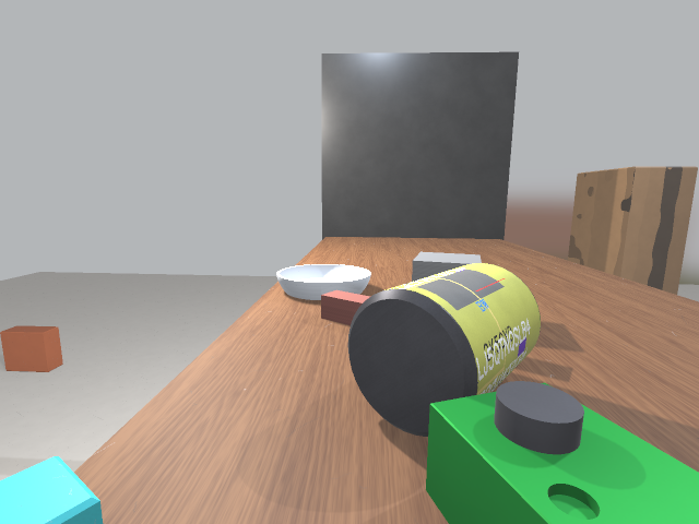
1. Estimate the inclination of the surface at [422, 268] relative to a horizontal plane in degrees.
90°
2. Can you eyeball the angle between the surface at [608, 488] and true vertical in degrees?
90°
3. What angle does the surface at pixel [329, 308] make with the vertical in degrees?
0°
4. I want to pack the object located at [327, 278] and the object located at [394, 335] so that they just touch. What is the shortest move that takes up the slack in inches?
6.1 inches
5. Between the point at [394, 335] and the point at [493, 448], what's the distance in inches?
2.8 inches
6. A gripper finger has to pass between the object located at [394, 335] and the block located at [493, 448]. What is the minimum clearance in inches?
0.3 inches
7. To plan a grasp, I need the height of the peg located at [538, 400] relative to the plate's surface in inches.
0.4 inches
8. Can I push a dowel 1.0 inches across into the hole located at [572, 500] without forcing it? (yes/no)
no
